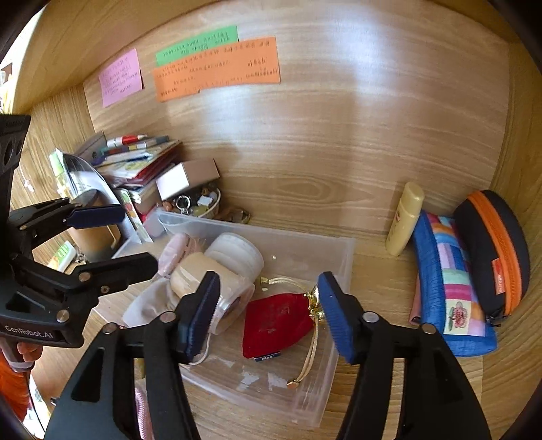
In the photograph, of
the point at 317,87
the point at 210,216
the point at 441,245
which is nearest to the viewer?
the point at 441,245

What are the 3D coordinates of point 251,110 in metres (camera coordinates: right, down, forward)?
(-0.021, -0.153, 0.248)

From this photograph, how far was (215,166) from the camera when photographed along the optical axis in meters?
0.319

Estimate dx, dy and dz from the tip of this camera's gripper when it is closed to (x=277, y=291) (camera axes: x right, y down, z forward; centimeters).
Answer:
(1.2, 4.3, 11.2)

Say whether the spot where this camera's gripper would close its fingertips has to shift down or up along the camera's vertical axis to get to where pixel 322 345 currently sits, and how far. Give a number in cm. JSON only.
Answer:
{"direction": "down", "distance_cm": 8.6}

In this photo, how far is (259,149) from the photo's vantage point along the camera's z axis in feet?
0.929

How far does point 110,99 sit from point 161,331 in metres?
0.470

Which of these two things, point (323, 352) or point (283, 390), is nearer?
point (283, 390)

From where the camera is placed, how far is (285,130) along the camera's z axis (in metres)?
0.254

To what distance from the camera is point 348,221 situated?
307mm

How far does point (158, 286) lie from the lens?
8.00 inches

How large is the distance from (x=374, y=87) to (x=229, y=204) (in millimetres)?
291

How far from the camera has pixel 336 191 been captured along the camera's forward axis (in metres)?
0.284

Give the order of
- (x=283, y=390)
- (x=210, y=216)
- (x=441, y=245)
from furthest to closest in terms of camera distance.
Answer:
(x=210, y=216) > (x=441, y=245) > (x=283, y=390)

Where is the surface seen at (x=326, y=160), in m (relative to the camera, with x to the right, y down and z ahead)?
(0.078, -0.086, 0.261)

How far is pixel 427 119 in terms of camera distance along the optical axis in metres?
0.172

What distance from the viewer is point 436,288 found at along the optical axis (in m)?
0.149

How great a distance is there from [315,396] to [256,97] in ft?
1.122

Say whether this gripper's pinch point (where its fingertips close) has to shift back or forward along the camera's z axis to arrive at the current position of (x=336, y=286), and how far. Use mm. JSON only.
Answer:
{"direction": "back", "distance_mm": 30}

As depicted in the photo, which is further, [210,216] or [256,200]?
[256,200]

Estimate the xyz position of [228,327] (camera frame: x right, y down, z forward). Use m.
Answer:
(-0.043, 0.115, 0.212)

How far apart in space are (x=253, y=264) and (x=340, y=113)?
20.4 centimetres

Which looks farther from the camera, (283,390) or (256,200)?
(256,200)

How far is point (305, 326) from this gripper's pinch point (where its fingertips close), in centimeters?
7.2

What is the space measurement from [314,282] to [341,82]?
241 millimetres

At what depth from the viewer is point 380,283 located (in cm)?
23.2

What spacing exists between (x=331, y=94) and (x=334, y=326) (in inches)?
9.31
